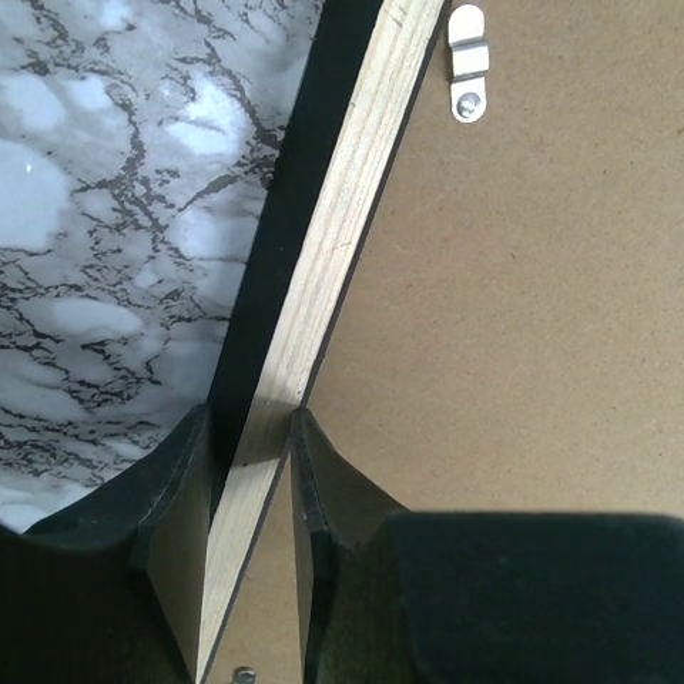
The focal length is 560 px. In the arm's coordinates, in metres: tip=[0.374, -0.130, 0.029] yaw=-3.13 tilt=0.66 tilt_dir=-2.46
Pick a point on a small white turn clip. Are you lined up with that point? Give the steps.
Small white turn clip: pixel (468, 43)
Going straight down, the gripper lands at: (253, 419)
Error right in the image: about 0.067 m
Error up in the image: about 0.089 m
Image right, in the arm's axes = (cos(yaw), sin(yaw)) = (cos(-3.13), sin(-3.13)) = (-1.000, -0.012)
Image up, in the arm's axes = (-sin(yaw), cos(yaw)) = (0.012, -1.000)
Move = error right * image right + error up * image up = 0.067 * (-1.000, -0.012) + 0.089 * (0.012, -1.000) = (-0.066, -0.090) m
Goal = tip + move = (0.374, -0.130) + (-0.066, -0.090) = (0.308, -0.220) m
Length of the move = sqrt((-0.066)^2 + (-0.090)^2) = 0.112 m
Lined up (within 0.02 m)? 0.112 >= 0.02, so no
